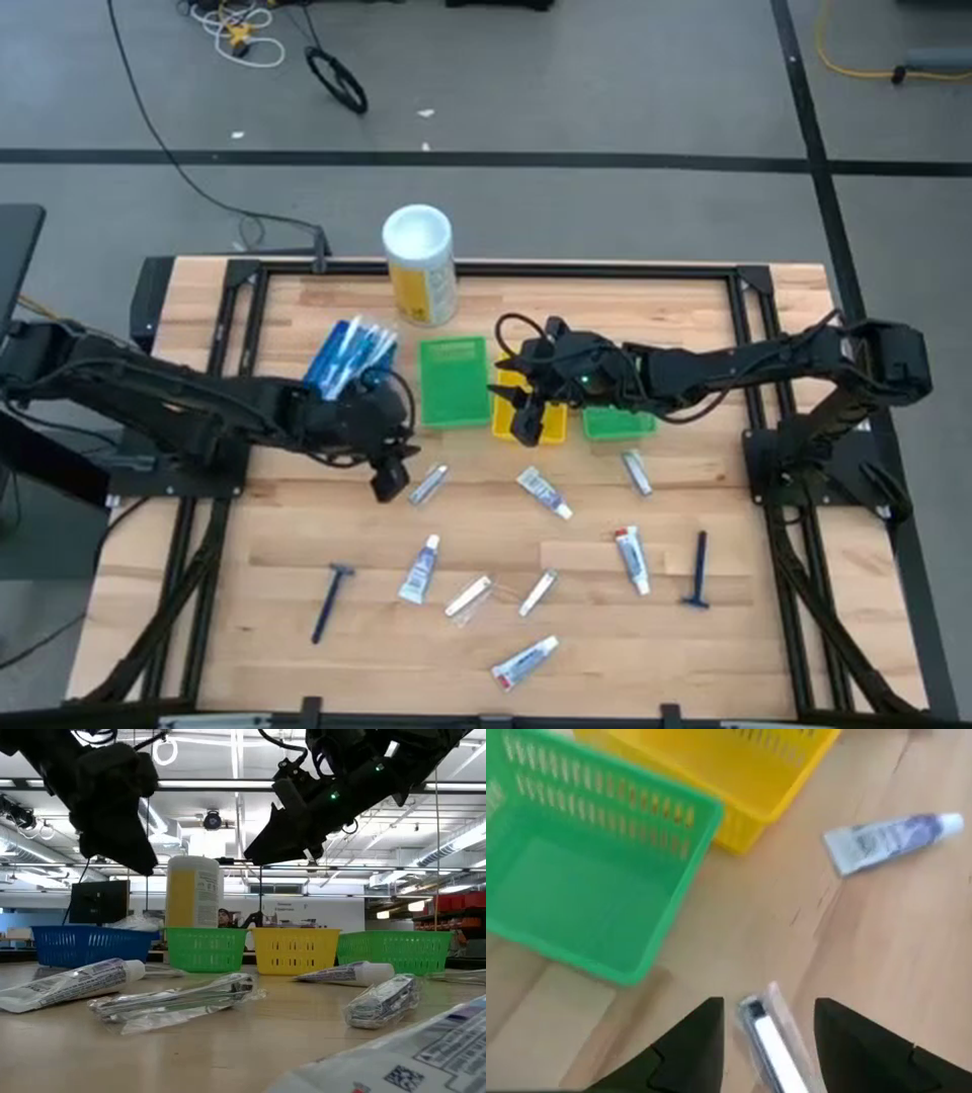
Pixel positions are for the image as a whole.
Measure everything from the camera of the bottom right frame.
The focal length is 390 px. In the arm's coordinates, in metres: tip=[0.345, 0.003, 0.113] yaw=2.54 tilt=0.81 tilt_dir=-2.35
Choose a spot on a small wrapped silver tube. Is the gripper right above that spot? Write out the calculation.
Small wrapped silver tube: pixel (779, 1064)
Spot straight below the gripper: (716, 1076)
Offset right in the image ≈ 0.033 m
Offset up in the image ≈ 0.006 m
Image right, in the arm's axes = (cos(yaw), sin(yaw)) = (cos(2.54), sin(2.54)) = (-0.824, 0.566)
Image up, in the arm's axes = (-sin(yaw), cos(yaw)) = (-0.566, -0.824)
Move = offset right × image right + offset up × image up = 0.033 × (-0.824, 0.566) + 0.006 × (-0.566, -0.824) = (-0.031, 0.014) m
Target = tip + move = (0.345, 0.003) + (-0.031, 0.014) = (0.314, 0.017) m
Distance to move = √((-0.031)² + 0.014²) = 0.034 m
Lined up (within 0.02 m)? 0.034 ≥ 0.02, so no
